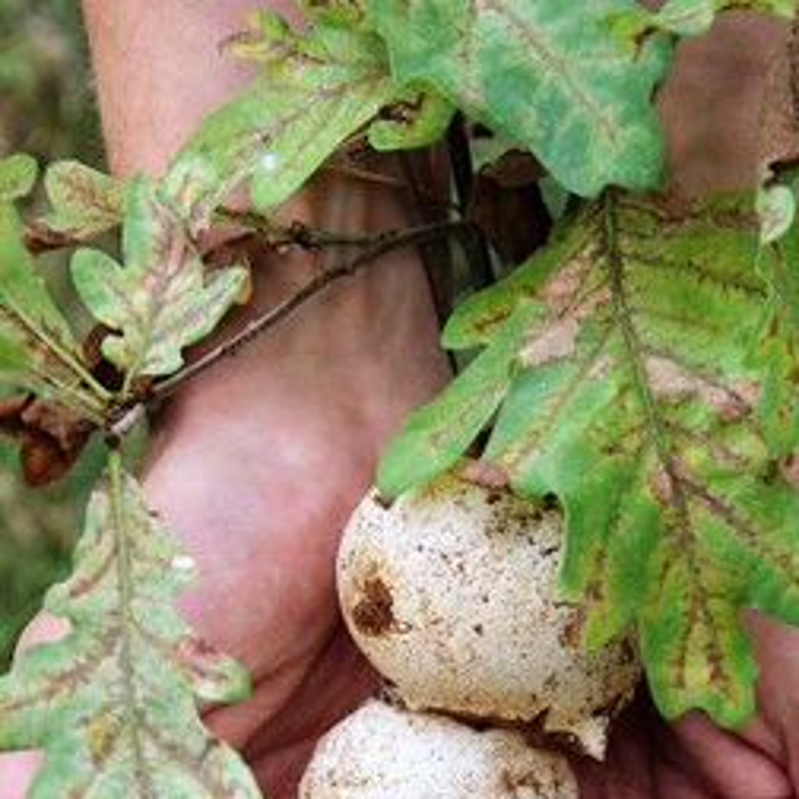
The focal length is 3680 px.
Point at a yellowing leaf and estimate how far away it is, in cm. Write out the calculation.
Pixel: (654, 429)
Endpoints: (591, 207), (737, 721)
Span in pixels = sqrt((737 - 591)**2 + (721 - 207)**2) = 534 px
Real span ~ 9.7 cm
Distance from the camera = focal length * real span / span in pixels = 3680 * 9.7 / 534 = 66.8 cm
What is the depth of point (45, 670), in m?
0.654
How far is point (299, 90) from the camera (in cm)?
66.9
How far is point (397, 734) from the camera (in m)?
0.755
